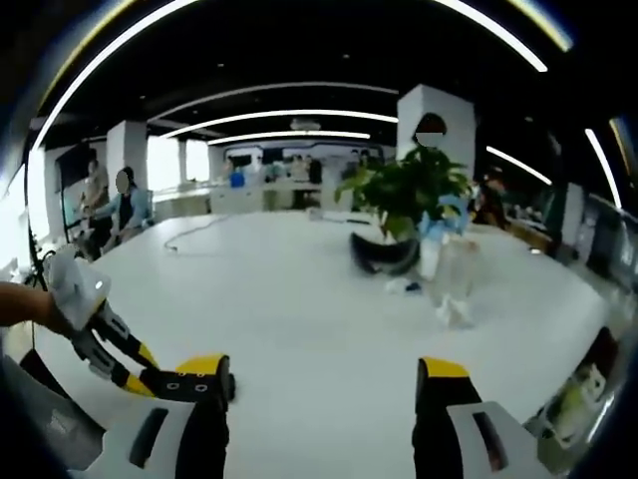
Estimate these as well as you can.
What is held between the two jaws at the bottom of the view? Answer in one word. Nothing
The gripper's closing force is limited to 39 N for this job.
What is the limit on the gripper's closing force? The closing force is limited to 39 N.
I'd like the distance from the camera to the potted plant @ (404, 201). 46.4cm
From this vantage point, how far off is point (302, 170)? 392.6cm
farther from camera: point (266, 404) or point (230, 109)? point (230, 109)
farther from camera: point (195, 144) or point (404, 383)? point (195, 144)
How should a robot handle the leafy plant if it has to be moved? Grip its base, not the leaves
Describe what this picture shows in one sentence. A wide-angle view of an office-like room shows a large white table with a leafy green plant on it, yellow-tipped gripper jaws in front, and people in the background.
